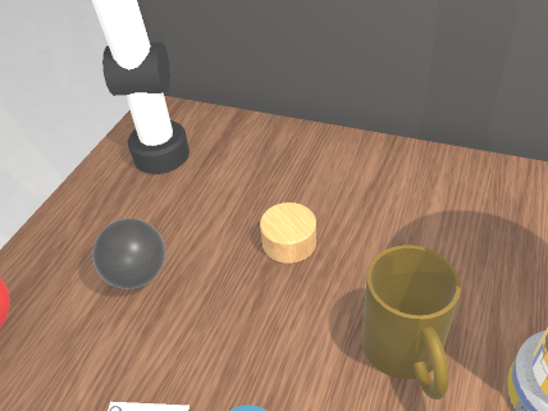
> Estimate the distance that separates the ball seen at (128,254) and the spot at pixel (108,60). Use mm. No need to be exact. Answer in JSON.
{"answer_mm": 207}
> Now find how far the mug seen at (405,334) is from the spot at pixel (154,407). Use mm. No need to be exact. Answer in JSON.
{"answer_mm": 196}
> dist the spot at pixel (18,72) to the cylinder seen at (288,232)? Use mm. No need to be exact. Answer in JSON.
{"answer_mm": 2342}
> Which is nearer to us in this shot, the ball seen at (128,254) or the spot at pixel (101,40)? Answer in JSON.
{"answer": "ball seen at (128,254)"}
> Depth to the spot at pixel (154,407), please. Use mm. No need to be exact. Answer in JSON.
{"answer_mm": 410}
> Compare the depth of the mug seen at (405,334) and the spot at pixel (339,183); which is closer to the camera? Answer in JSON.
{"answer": "mug seen at (405,334)"}
